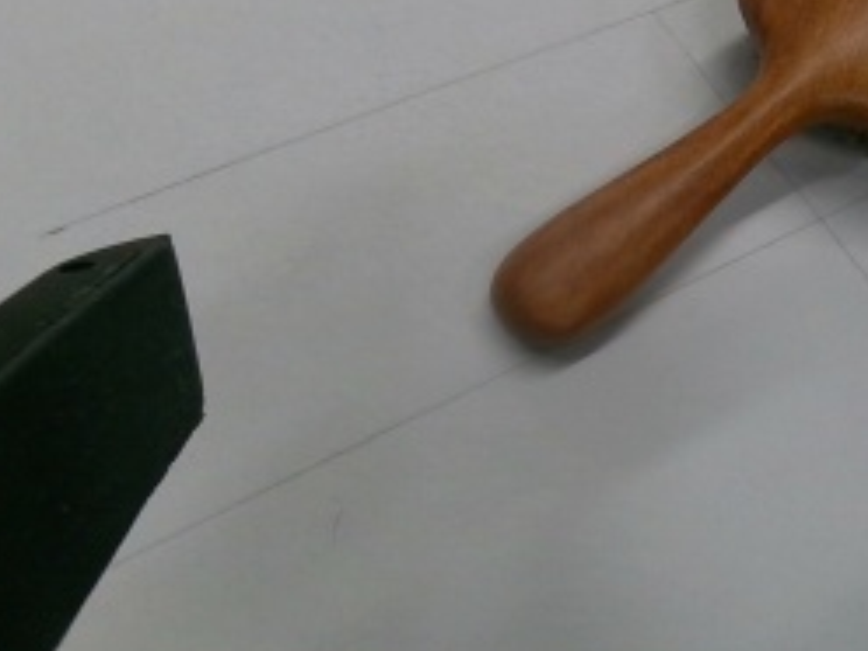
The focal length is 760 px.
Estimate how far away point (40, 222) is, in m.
0.208
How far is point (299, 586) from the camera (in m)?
0.173
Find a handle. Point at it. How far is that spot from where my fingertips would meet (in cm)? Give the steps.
Where the fingertips would meet: pixel (558, 300), depth: about 10.8 cm
Handle: pixel (568, 274), depth: about 19.1 cm
Forward = object depth - fingertip depth = 19.1 - 10.8 = 8.3 cm
Right of the fingertips: about 0.6 cm
Down from the fingertips: about -1.0 cm
Distance = sqrt(forward^2 + right^2 + down^2) = sqrt(8.3^2 + 0.6^2 + (-1.0)^2) = 8.4 cm
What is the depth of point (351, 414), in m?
0.191
